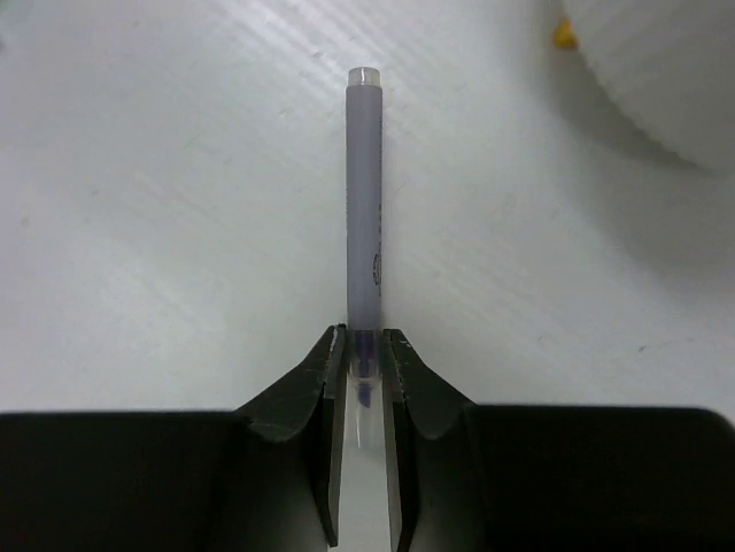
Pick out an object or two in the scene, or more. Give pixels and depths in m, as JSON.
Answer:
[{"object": "thin grey-violet pen", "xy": [365, 207], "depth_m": 0.145}, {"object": "tub wall", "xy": [655, 69], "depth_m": 0.103}]

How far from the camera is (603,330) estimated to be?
0.157 metres

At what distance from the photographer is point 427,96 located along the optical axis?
147mm

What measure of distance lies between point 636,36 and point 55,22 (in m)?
0.167

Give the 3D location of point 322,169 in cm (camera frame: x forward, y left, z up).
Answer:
(14.9, 1.4, 3.4)

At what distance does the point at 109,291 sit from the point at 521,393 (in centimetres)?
14.7

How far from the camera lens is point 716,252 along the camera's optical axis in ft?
0.506

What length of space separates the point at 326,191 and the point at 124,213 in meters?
0.068

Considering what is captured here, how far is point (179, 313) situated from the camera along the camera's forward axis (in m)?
0.154

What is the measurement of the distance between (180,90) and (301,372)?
0.103m

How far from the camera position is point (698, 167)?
0.151 m

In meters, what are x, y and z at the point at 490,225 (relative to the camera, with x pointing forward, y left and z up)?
(0.152, -0.043, 0.016)

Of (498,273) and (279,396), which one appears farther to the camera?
(498,273)

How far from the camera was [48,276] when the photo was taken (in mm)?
151

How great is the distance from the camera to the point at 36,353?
154 millimetres

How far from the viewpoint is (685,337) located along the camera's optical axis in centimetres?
15.8

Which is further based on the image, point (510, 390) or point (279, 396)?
point (510, 390)
